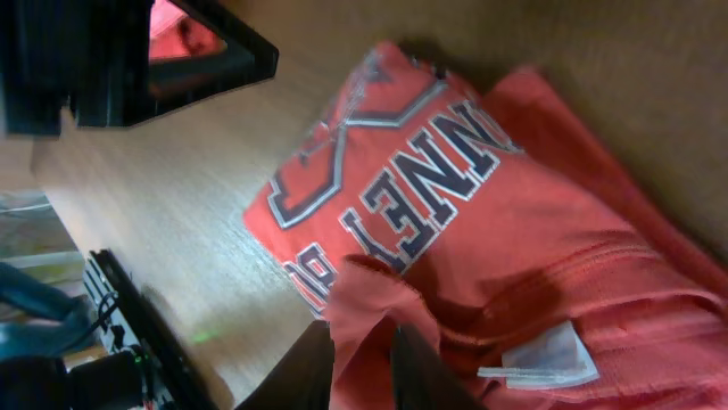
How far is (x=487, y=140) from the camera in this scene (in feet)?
0.569

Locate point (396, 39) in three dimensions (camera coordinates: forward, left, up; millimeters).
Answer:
(250, -24, 112)

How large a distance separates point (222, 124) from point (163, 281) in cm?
20.9

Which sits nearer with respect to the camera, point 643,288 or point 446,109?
point 643,288

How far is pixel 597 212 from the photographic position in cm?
15.4

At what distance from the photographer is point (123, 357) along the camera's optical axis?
1.285 ft

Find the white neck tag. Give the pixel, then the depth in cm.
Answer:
(544, 359), 15.8 cm

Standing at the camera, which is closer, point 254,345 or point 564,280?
point 564,280

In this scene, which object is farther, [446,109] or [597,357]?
[446,109]

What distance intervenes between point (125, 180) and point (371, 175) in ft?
1.391

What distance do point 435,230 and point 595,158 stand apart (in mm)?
88

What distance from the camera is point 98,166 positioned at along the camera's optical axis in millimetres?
532

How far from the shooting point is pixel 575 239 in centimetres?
15.7

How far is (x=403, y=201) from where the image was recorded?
0.185m

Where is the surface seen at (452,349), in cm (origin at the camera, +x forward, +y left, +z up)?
(17.3, -4.3, -6.8)

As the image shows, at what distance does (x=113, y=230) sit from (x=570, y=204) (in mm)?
559

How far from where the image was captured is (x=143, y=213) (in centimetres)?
45.7

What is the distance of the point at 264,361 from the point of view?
33.5 cm
